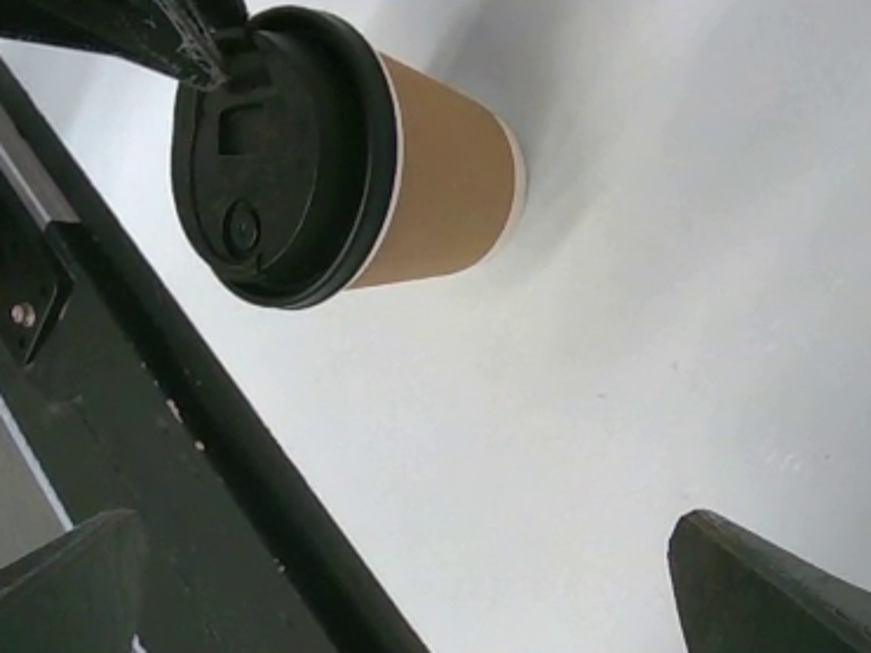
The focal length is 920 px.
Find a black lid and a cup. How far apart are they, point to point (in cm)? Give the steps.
Black lid: pixel (285, 153), depth ≈ 26.0 cm
Cup: pixel (336, 170), depth ≈ 25.3 cm
Gap in the image plane ≈ 1.7 cm
Depth gap = 26.0 − 25.3 = 0.7 cm
Total distance = √(gap in the image plane² + depth gap²) = √(1.7² + 0.7²) = 1.8 cm
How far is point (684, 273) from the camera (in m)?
0.301
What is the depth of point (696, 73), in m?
0.293
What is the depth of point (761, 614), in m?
0.114
